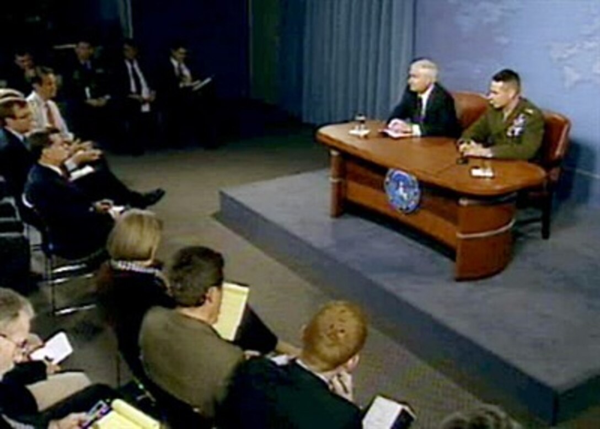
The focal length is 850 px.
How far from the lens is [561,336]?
3.88 meters

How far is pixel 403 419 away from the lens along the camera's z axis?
8.23ft

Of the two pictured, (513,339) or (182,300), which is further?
(513,339)

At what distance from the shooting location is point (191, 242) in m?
5.55

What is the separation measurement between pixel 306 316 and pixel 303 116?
478cm

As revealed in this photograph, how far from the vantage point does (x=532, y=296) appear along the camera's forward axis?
4281 mm

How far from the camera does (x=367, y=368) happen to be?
4016 mm

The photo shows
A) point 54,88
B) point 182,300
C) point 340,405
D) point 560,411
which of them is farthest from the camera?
point 54,88

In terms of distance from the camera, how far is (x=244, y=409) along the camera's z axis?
2.25 m

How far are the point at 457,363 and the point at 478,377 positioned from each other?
0.14 metres

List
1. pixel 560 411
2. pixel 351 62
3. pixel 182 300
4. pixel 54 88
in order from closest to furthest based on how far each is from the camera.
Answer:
pixel 182 300
pixel 560 411
pixel 54 88
pixel 351 62

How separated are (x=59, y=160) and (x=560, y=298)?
2.71 meters

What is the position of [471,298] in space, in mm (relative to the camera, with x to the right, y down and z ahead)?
(869, 425, 4277)

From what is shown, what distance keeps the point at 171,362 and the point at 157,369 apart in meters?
0.09

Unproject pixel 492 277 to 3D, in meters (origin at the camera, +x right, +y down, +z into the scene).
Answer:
(1.03, 0.34, 4.50)

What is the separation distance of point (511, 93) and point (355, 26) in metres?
3.25

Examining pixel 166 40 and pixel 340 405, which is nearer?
pixel 340 405

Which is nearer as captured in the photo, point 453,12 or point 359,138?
point 359,138

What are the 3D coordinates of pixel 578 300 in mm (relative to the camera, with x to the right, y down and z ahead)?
(1392, 432, 4230)

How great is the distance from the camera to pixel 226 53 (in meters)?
9.91

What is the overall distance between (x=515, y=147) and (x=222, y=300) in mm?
2492

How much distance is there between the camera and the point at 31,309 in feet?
8.71

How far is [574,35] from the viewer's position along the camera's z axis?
565cm
